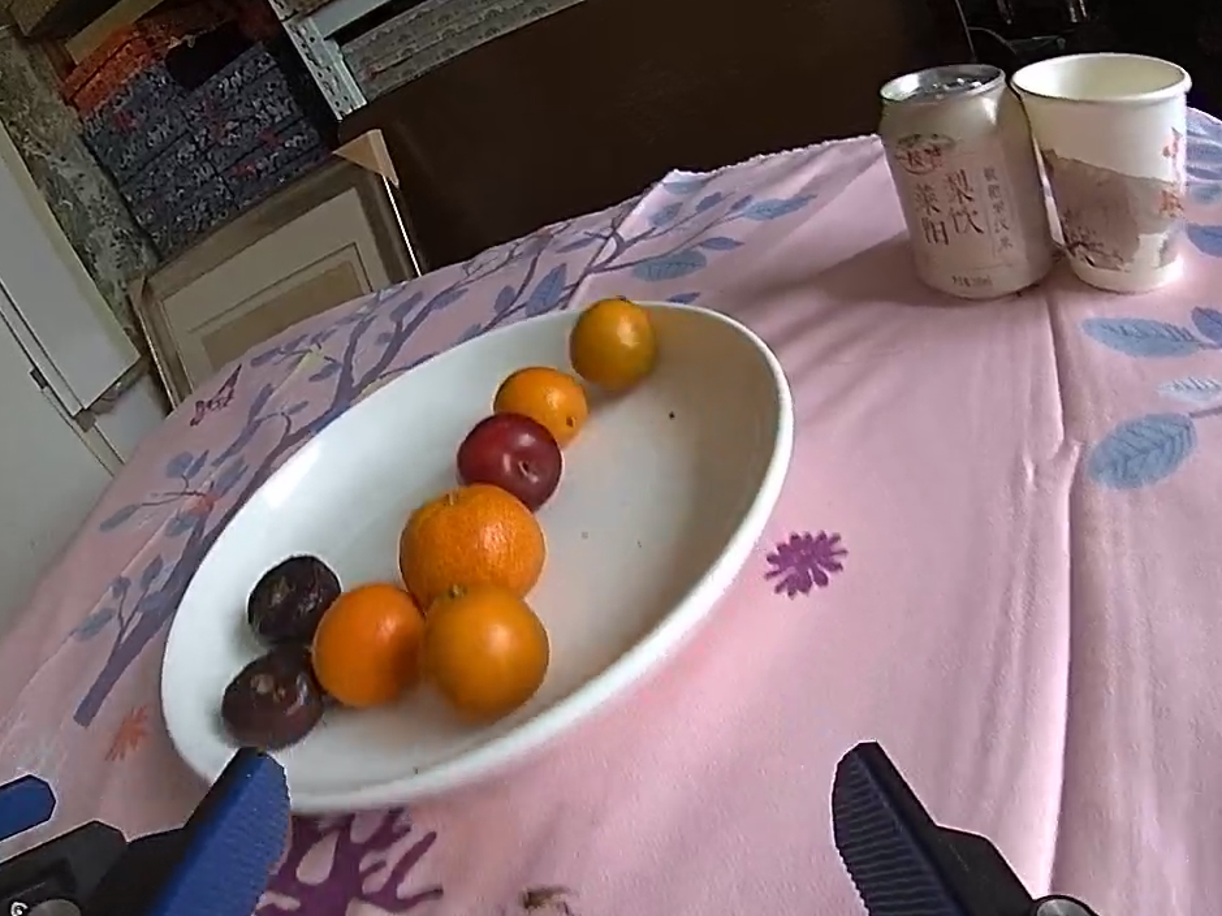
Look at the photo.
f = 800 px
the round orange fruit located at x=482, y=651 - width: 3.4 centimeters
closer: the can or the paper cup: The paper cup
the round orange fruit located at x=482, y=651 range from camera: 21.4 centimeters
